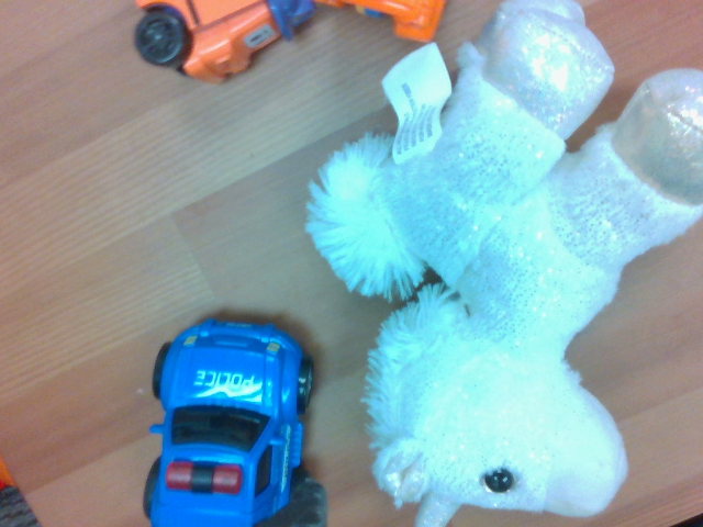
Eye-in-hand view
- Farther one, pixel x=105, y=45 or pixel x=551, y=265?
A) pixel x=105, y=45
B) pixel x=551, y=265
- A
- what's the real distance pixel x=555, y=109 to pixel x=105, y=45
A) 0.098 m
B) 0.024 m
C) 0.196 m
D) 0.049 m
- C
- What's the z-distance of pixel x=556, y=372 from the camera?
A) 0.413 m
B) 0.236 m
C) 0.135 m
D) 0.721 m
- B
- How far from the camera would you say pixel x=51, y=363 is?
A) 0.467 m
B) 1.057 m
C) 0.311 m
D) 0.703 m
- C
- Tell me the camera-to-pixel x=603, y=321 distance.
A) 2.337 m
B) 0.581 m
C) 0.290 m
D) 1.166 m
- C
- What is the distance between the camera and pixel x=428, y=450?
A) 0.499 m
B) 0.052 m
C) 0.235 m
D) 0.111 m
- C
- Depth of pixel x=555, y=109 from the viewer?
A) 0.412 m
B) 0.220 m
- B
